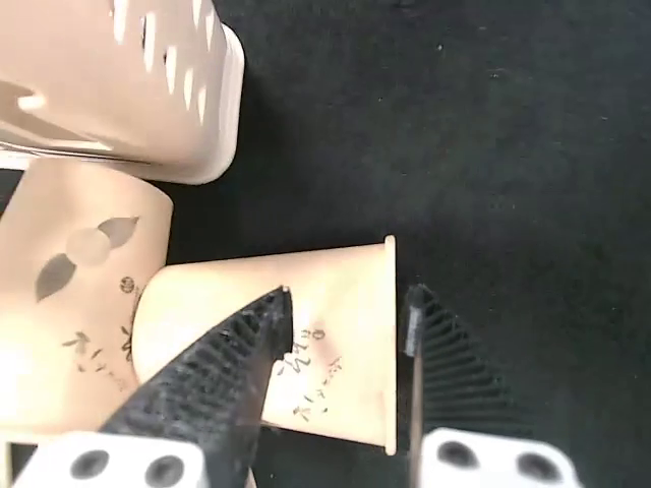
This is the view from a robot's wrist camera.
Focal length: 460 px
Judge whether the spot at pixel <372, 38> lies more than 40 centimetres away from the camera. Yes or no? no
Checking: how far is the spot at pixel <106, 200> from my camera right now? roughly 17.2 centimetres
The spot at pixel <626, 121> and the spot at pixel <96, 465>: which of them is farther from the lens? the spot at pixel <626, 121>
